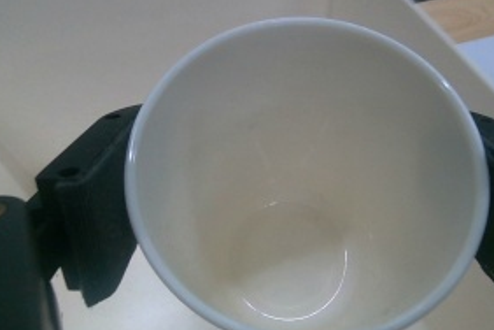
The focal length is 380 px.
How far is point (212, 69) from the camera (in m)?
0.099
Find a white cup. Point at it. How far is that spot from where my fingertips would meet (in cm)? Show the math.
Where the fingertips would meet: pixel (284, 148), depth: about 10.8 cm
White cup: pixel (307, 193), depth: about 15.3 cm
Ahead = object depth - fingertip depth = 15.3 - 10.8 = 4.5 cm
Right of the fingertips: about 1.1 cm
Down from the fingertips: about 1.6 cm
Total distance = sqrt(ahead^2 + right^2 + down^2) = sqrt(4.5^2 + 1.1^2 + 1.6^2) = 4.9 cm
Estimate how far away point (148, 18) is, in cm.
20.6
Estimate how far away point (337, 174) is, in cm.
13.8
